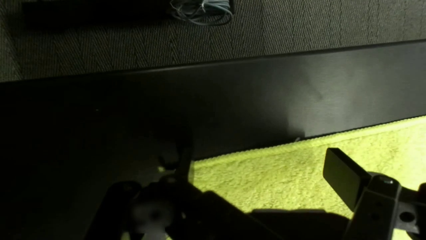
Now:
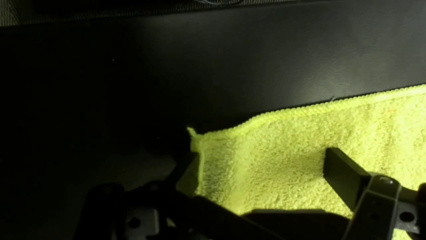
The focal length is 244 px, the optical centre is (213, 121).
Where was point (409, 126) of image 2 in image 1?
[366, 162]
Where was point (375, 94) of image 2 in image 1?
[334, 135]
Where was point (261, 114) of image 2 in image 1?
[232, 153]
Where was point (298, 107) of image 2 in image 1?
[265, 147]
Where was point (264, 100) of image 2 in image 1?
[234, 142]
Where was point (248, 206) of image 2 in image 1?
hidden
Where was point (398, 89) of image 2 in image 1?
[355, 130]
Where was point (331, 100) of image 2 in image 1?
[295, 140]
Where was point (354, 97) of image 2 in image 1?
[316, 138]
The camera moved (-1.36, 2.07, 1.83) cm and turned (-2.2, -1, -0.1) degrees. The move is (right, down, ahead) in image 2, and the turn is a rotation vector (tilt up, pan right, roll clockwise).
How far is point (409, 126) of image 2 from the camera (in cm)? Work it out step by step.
In image 1: (366, 162)
Lens distortion: small
With the camera's turn undone = (366, 162) rotated by (2.2, 1, 0.1) degrees = (371, 153)
Shift in x = 371 - 409 = -38 px
Pixels from centre = 371 - 213 = 158 px
Depth = (focal length × move right - pixels from centre × move ahead) / shift = (244 × (-1.36) - 158 × 1.83) / (-38) = (-331.84 - 289.14) / (-38) = -620.98 / (-38) = 16.3 cm
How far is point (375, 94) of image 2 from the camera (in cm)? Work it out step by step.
In image 1: (334, 135)
Lens distortion: small
With the camera's turn undone = (334, 135) rotated by (2.2, 1, 0.1) degrees = (339, 126)
Shift in x = 339 - 375 = -36 px
Pixels from centre = 339 - 213 = 126 px
Depth = (focal length × move right - pixels from centre × move ahead) / shift = (244 × (-1.36) - 126 × 1.83) / (-36) = (-331.84 - 230.58) / (-36) = -562.42 / (-36) = 15.6 cm
